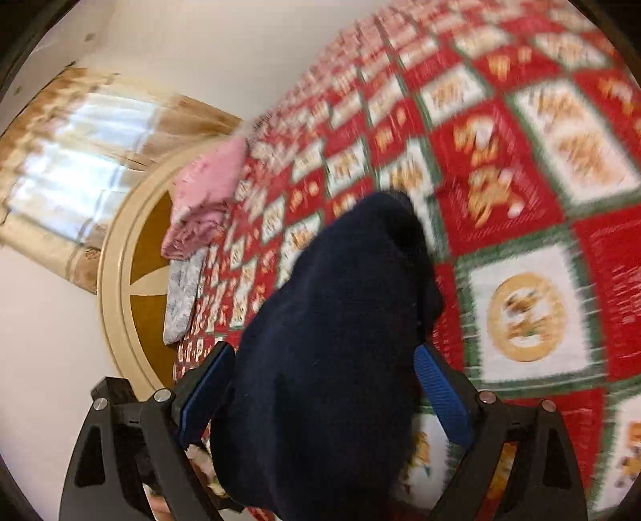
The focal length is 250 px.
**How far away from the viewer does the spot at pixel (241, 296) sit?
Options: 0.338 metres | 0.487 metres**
0.487 metres

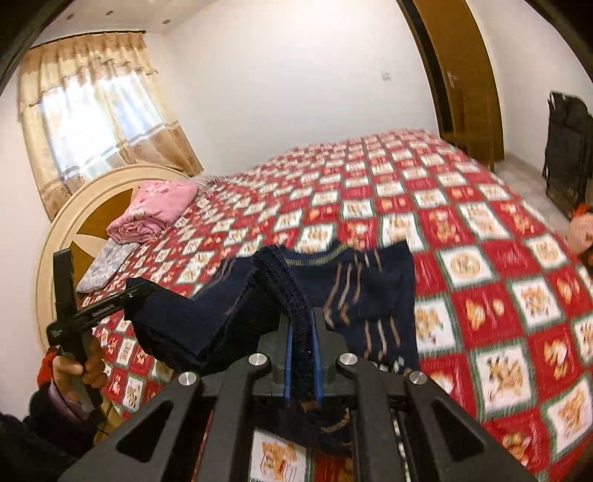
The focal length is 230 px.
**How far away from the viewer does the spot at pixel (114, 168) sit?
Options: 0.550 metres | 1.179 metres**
1.179 metres

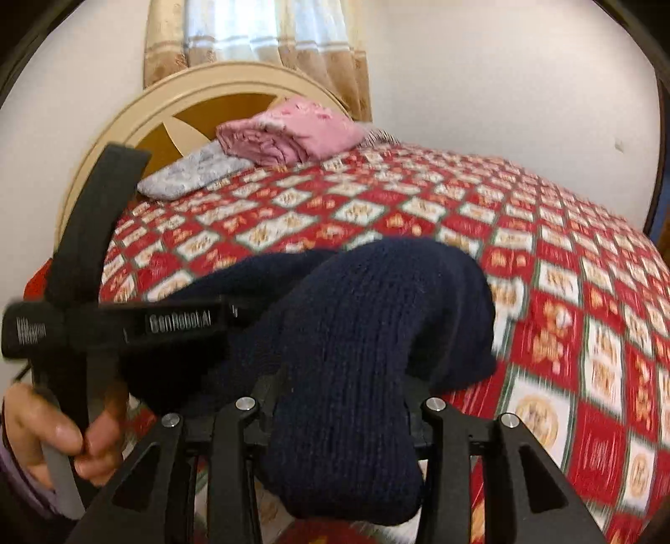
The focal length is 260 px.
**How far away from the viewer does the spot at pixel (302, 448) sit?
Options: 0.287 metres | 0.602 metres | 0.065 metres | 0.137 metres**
0.065 metres

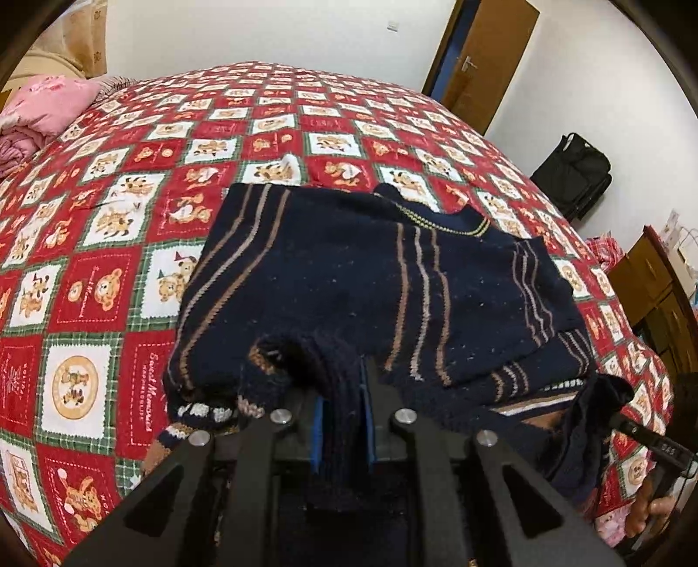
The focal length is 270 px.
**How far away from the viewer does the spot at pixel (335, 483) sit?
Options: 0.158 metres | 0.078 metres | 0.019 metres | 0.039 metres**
0.078 metres

